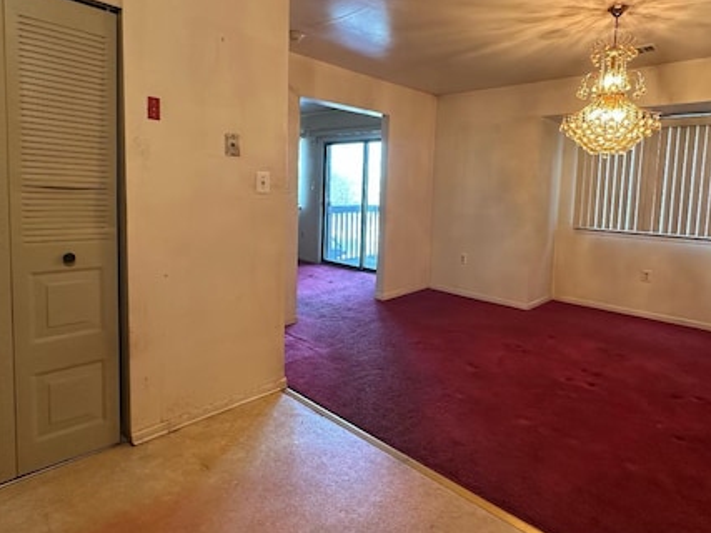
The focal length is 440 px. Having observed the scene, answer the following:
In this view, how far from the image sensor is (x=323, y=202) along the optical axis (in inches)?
276

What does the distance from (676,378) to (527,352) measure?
981 millimetres

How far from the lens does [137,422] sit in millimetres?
2193

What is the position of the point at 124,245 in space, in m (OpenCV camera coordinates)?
(-1.00, -0.10, 2.05)

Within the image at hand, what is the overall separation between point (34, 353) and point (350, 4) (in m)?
2.35

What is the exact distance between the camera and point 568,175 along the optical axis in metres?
4.64

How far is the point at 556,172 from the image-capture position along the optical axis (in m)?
4.54

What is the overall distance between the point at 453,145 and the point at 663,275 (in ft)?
8.23

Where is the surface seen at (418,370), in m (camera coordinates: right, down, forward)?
(0.44, 0.69, 3.03)

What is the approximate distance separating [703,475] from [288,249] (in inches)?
124

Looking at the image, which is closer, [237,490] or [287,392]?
[237,490]

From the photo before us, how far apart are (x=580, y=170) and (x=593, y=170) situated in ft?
0.47

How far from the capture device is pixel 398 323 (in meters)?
4.04

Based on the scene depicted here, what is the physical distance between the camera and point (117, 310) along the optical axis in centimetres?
211

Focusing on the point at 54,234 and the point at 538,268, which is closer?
the point at 54,234

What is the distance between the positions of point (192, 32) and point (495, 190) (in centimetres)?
342

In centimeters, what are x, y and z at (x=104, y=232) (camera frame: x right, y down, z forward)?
(-107, -16, 202)

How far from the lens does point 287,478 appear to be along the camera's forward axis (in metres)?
1.97

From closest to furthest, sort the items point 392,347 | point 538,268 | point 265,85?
point 265,85
point 392,347
point 538,268

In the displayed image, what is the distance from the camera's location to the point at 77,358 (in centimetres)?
203

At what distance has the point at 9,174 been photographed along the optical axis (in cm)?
175

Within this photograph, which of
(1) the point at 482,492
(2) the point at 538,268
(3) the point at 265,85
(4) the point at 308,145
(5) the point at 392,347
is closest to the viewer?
(1) the point at 482,492

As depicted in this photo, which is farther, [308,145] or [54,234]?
[308,145]
